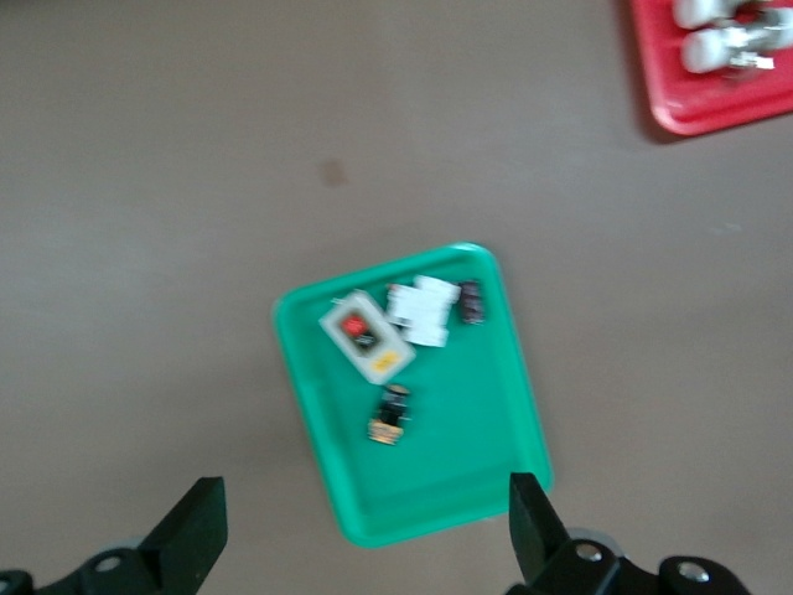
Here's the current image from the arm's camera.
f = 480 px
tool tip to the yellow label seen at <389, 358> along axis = 37.3 cm
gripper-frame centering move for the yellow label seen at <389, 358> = left 0.2 cm / down 3.3 cm
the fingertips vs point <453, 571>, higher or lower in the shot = higher
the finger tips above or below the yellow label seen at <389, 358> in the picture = below
